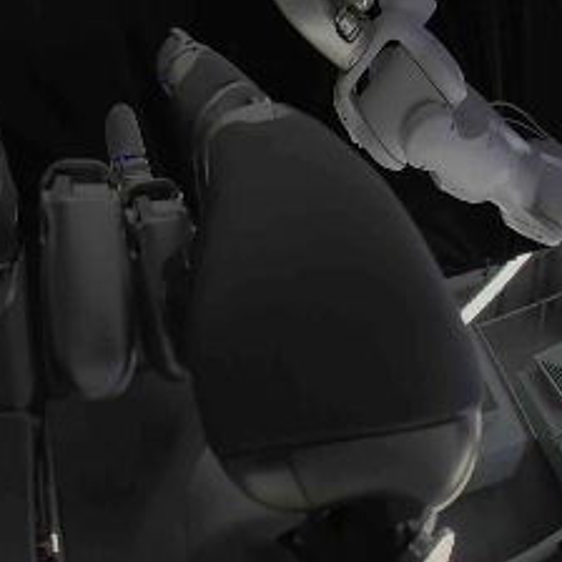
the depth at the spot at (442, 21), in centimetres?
100.7 cm.
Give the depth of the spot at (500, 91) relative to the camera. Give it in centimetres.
111.8 cm.
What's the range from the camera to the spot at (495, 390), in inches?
103.3 in.
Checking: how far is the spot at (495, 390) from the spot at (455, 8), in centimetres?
251.9 cm.
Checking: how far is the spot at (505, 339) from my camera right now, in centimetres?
258.9 cm.
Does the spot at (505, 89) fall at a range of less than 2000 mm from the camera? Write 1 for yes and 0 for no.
1
